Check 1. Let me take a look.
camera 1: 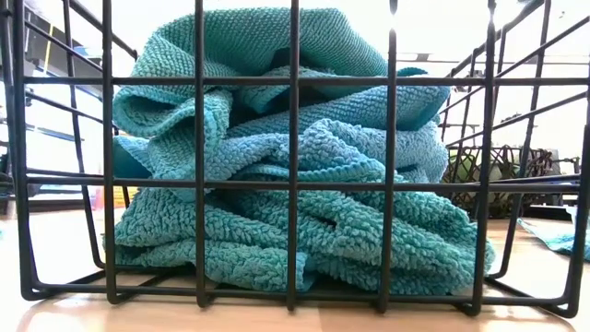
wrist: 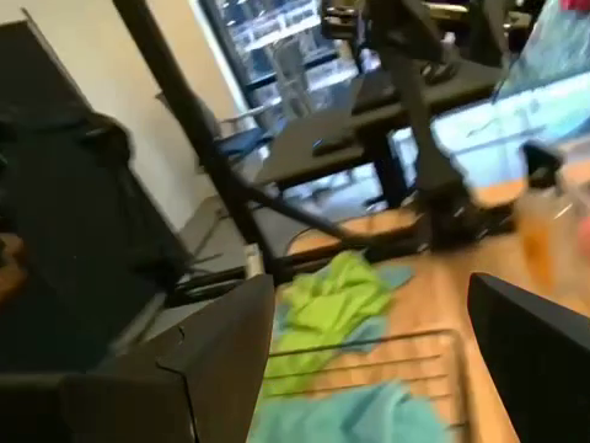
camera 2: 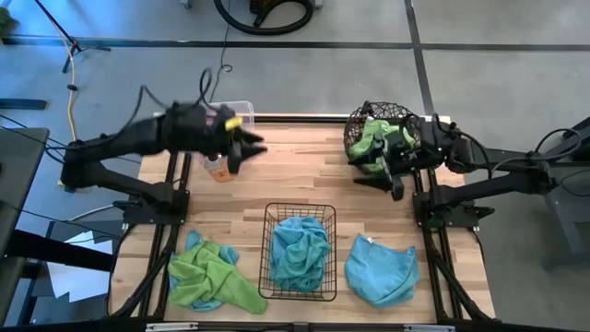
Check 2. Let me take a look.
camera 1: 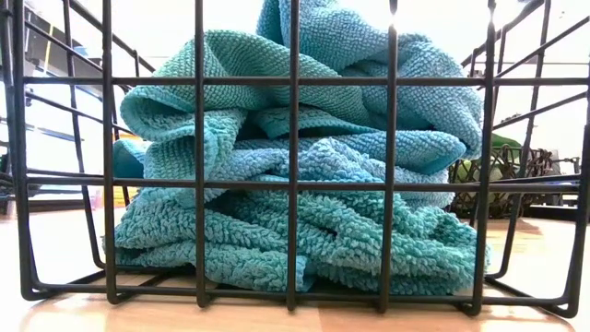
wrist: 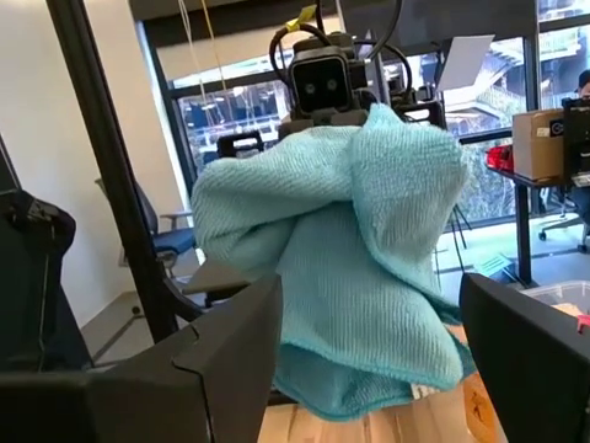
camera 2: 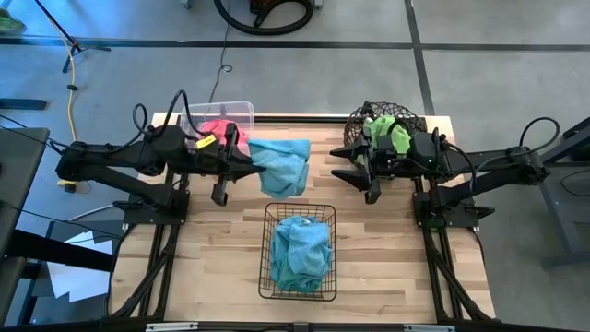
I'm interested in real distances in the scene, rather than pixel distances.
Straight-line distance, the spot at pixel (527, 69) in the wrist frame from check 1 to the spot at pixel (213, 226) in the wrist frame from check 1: 9.7 ft.
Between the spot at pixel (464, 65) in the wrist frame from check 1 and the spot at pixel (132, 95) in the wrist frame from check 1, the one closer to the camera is the spot at pixel (464, 65) in the wrist frame from check 1.
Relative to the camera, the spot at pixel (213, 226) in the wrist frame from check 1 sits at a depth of 11.9 ft.
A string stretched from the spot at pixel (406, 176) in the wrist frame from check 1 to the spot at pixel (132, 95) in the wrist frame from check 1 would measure 9.3 ft.
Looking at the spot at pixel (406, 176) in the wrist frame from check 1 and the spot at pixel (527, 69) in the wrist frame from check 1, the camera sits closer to the spot at pixel (406, 176) in the wrist frame from check 1.
